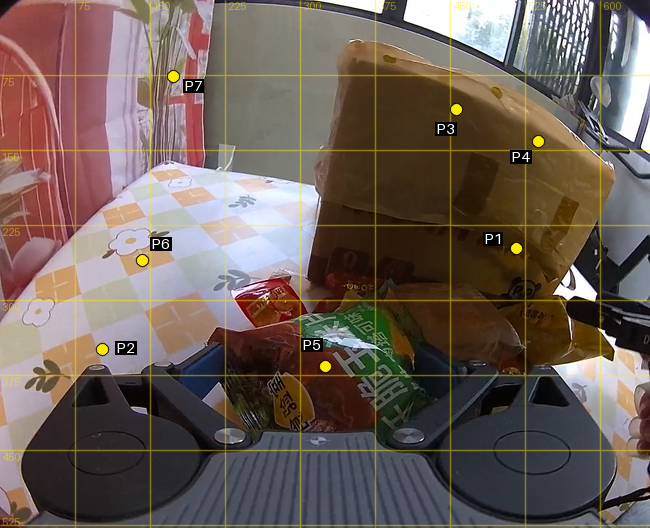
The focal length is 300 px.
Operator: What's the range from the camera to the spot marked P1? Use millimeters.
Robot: 251 mm
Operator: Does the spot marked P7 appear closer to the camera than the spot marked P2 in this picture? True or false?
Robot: false
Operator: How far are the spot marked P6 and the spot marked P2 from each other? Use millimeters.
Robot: 118 mm
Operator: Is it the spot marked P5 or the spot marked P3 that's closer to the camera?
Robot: the spot marked P5
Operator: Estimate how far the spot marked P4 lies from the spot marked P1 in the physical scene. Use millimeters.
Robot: 107 mm
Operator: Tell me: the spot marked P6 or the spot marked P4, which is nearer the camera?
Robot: the spot marked P4
